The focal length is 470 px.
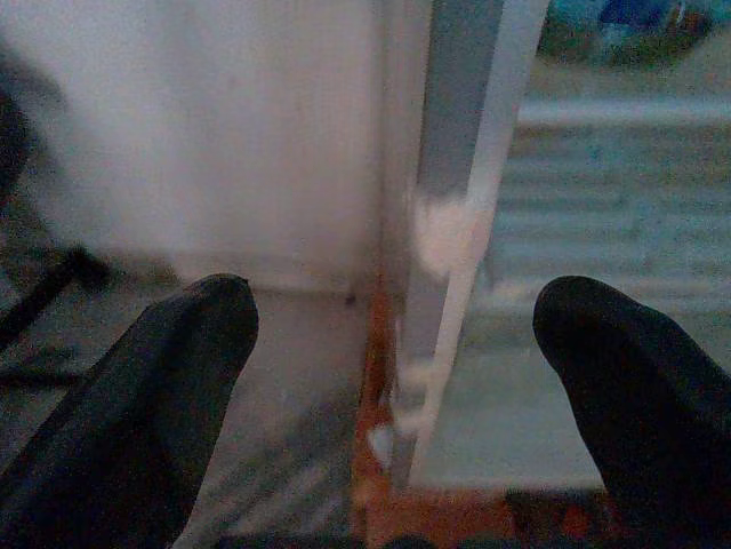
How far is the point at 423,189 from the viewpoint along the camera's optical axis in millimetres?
144

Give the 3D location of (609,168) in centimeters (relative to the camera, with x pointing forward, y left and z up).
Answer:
(39.5, -20.6, 9.1)

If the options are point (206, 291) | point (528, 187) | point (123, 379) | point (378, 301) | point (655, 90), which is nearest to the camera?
point (123, 379)

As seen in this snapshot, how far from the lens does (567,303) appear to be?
3.68 inches

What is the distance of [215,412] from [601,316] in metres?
0.071

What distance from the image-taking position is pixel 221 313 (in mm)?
85

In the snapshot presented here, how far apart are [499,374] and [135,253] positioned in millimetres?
710

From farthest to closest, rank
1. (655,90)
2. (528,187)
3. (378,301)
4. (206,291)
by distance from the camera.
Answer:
(378,301) > (528,187) > (655,90) > (206,291)

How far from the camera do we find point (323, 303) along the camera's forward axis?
2.960 ft

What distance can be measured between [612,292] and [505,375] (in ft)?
1.472

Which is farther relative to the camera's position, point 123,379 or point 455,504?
point 455,504

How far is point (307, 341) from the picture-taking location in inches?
33.55

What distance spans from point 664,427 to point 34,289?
1.026 m

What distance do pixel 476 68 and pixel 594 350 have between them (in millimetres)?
72

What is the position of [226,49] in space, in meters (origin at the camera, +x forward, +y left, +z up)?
(0.549, 0.168, 0.267)

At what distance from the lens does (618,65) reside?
0.740 feet

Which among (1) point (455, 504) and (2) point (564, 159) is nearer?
(2) point (564, 159)

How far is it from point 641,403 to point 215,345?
0.230 ft

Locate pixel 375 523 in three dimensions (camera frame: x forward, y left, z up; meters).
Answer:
(0.594, -0.009, -0.318)

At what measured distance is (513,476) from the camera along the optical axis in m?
0.467

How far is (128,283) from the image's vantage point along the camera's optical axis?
92.8cm

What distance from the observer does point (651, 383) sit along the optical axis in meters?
0.068

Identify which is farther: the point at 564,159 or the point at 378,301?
the point at 378,301
